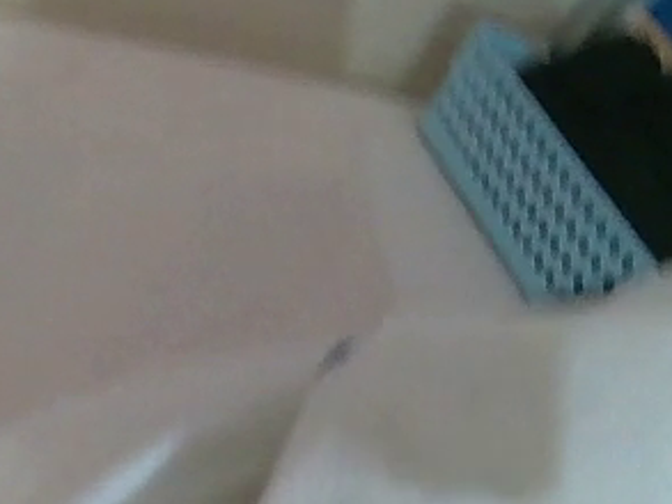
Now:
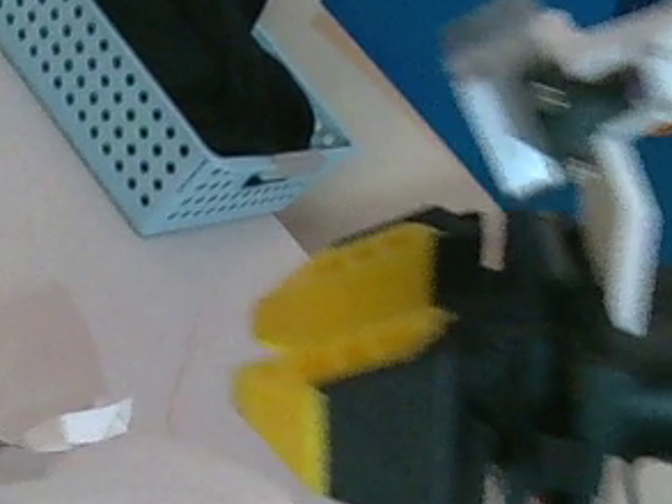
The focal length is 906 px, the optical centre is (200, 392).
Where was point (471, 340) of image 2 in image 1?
moved
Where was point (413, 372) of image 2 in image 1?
out of view
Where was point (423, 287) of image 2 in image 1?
out of view
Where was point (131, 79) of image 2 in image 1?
[616, 248]
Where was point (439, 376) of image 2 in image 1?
out of view
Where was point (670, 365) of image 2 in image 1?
moved
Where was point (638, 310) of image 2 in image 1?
moved
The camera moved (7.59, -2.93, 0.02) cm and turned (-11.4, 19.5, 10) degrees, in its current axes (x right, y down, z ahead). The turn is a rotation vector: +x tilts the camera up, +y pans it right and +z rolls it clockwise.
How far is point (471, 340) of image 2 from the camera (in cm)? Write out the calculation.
Match in image 1: it moved, so can't triangulate
Estimated depth ~ 22.2 cm
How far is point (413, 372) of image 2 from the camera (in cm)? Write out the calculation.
Match in image 1: out of view, so can't triangulate
Estimated depth ~ 21.9 cm
